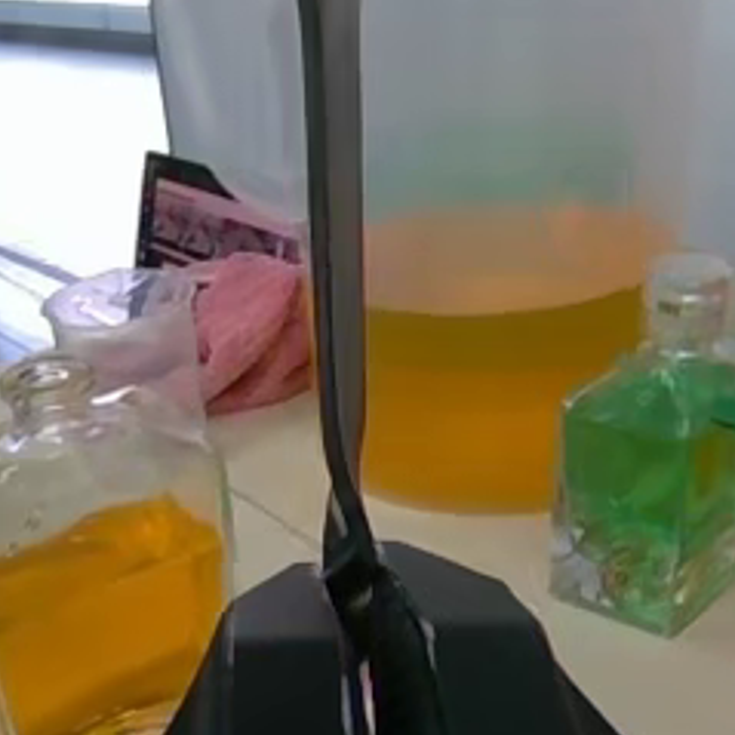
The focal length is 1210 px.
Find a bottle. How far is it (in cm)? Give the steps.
Pixel: (668, 505)
Edges: (653, 630), (692, 254)
Apparent size = √((692 - 653)² + (630 - 254)²) = 378 px
Real size ≈ 14.3 cm
Depth = focal length × real size / apparent size = 1210 × 14.3 / 378 = 45.8 cm
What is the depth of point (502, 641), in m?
0.08
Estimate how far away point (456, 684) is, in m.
0.07
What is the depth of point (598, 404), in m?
0.45
